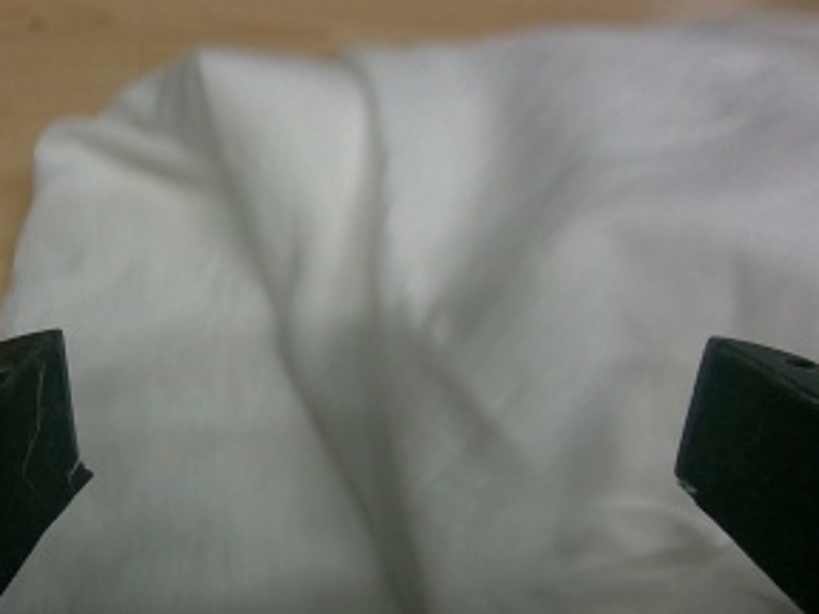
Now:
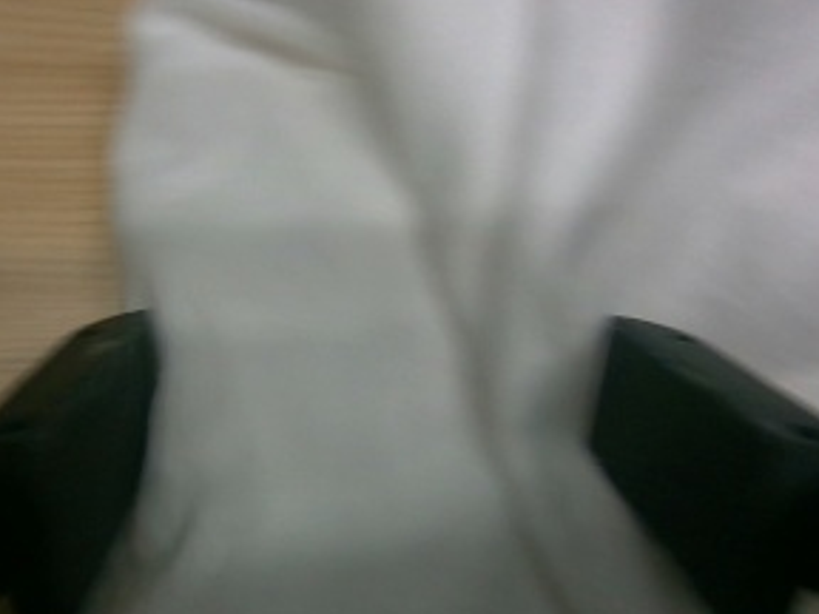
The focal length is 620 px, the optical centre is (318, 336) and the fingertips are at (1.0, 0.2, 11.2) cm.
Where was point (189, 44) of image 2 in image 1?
[85, 166]
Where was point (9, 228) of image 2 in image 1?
out of view
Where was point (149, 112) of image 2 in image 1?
[44, 224]
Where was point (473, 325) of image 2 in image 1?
[327, 410]
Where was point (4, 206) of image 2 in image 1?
out of view
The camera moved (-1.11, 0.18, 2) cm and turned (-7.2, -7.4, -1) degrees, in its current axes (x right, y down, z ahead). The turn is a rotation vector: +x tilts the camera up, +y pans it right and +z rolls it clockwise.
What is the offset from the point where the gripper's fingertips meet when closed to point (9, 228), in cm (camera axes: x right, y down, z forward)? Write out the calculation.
Match in image 1: out of view, so can't triangulate
Depth by eye ~ 12.0 cm
Right of the camera = (x - centre x) * depth / focal length = (9 - 318) * 12.0 / 620 = -6.0 cm
Down from the camera = (y - centre y) * depth / focal length = (228 - 336) * 12.0 / 620 = -2.1 cm
Offset = (right, down, depth) - fingertips = (-6.0, -2.1, 12.0) - (1.0, 0.2, 11.2) = (-7.0, -2.3, 0.8) cm
Would closing now pinch that exact spot? no
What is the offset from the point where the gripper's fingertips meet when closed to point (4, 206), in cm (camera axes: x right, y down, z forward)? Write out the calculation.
Match in image 1: out of view, so can't triangulate
Depth by eye ~ 12.1 cm
Right of the camera = (x - centre x) * depth / focal length = (4 - 318) * 12.1 / 620 = -6.1 cm
Down from the camera = (y - centre y) * depth / focal length = (206 - 336) * 12.1 / 620 = -2.5 cm
Offset = (right, down, depth) - fingertips = (-6.1, -2.5, 12.1) - (1.0, 0.2, 11.2) = (-7.1, -2.7, 0.9) cm
Would closing now pinch that exact spot? no
